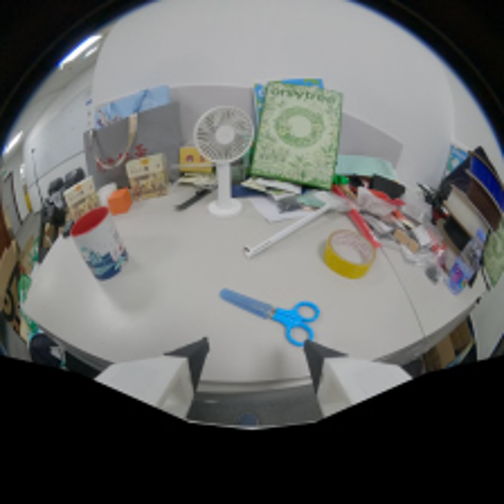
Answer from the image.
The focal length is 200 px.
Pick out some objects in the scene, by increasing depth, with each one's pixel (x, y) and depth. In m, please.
white cup: [95, 235]; 0.210 m
blue scissors: [291, 320]; 0.218 m
white desk fan: [223, 133]; 0.287 m
yellow tape roll: [345, 237]; 0.321 m
red pen: [354, 214]; 0.383 m
white pen: [331, 201]; 0.385 m
orange cube: [120, 201]; 0.386 m
gray paper bag: [158, 129]; 0.394 m
beige printed box: [147, 176]; 0.412 m
black knife: [199, 194]; 0.452 m
yellow box: [187, 154]; 0.465 m

